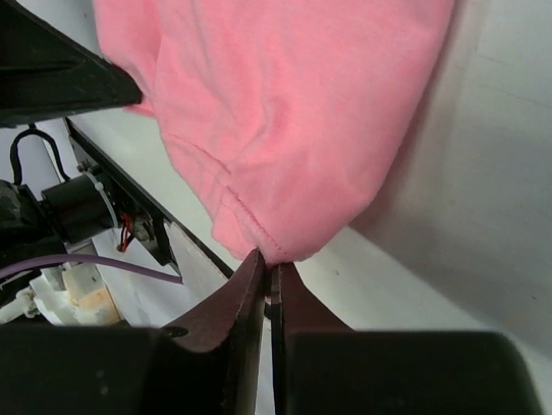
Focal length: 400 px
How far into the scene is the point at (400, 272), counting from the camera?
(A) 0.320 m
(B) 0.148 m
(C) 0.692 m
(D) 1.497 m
B
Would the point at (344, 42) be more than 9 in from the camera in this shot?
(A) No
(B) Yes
A
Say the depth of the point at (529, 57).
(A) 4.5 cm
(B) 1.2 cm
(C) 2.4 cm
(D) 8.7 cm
D
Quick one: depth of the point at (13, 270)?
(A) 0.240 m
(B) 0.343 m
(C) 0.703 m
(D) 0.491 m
B
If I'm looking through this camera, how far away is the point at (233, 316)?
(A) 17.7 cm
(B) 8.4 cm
B
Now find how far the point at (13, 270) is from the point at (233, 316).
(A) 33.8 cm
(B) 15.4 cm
A
